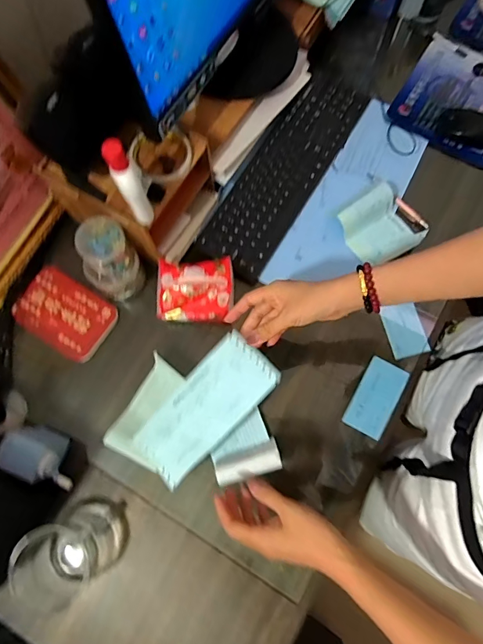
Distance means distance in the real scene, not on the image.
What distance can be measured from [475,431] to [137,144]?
58.0 cm

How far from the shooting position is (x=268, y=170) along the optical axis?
0.730 m

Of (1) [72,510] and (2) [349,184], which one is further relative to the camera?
(2) [349,184]

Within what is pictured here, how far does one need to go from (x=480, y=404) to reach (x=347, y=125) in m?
0.571

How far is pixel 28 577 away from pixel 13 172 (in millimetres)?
578

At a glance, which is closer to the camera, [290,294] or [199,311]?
[290,294]

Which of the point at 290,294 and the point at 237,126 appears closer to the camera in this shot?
the point at 290,294

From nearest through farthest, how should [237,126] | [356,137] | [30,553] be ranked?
1. [30,553]
2. [237,126]
3. [356,137]

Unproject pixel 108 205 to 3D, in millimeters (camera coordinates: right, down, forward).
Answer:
(-193, -170, 593)

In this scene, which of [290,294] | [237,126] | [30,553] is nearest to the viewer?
[290,294]

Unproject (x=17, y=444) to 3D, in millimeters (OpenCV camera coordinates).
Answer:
(-307, 169, 559)

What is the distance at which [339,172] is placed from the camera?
753mm

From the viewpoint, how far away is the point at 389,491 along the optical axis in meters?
0.616

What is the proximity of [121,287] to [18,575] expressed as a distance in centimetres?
42.8

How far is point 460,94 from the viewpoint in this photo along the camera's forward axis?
79.7cm

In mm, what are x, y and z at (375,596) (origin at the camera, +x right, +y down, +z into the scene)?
(132, 270, 401)

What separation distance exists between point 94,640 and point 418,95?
107.1 cm

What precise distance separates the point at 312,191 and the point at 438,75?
1.229 ft

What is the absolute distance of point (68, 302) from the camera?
0.688m

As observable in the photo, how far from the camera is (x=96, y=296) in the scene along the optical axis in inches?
27.35

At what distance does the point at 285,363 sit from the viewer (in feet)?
2.795

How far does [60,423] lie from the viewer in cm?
64.5

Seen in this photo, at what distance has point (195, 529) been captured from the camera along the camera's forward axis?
605mm
